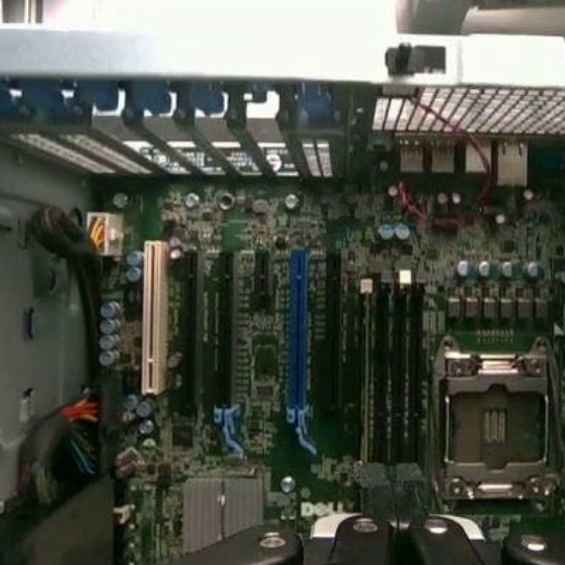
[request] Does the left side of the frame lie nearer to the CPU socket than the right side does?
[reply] No
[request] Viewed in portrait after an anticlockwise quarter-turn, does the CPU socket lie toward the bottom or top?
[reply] Top
